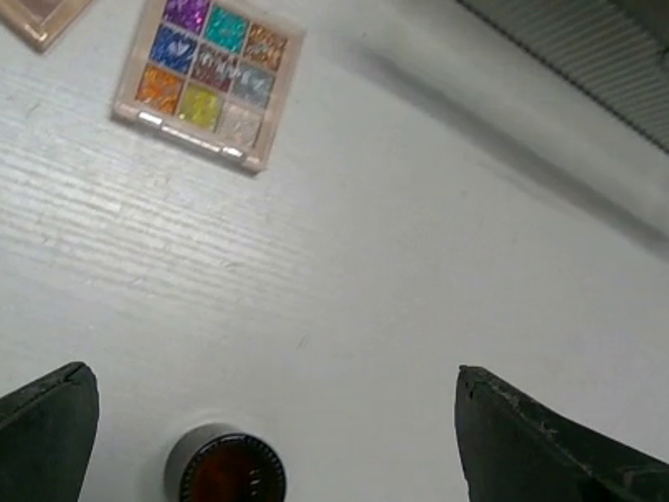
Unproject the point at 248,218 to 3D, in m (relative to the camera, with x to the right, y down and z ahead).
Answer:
(-0.039, -0.014, 0.297)

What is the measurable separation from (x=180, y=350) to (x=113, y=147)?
3.59 inches

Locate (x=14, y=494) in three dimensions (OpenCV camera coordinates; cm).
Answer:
(-5.3, 4.0, 10.1)

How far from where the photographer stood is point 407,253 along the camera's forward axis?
0.334 m

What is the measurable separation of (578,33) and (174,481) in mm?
248

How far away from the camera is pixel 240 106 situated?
296 mm

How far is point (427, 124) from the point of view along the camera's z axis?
13.61 inches

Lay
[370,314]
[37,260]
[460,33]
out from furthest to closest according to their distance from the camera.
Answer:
[460,33] > [370,314] > [37,260]

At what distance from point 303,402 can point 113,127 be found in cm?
14.9

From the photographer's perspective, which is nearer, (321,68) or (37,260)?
(37,260)

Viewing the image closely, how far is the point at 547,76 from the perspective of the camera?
387mm

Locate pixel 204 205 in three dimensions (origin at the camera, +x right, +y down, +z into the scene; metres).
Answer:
(-0.058, -0.020, 0.289)

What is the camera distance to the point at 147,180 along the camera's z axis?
0.279 m

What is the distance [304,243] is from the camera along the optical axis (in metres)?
0.309

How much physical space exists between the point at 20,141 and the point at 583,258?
30.5 cm

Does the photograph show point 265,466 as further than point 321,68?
No

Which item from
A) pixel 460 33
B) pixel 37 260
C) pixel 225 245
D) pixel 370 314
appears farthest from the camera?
pixel 460 33

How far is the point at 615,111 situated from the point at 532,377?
0.474 ft

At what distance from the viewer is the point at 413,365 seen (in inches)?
12.96

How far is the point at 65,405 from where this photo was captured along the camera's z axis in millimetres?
125

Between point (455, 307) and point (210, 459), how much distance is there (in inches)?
6.13

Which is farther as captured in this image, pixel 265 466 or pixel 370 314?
pixel 370 314

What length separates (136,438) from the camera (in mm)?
265
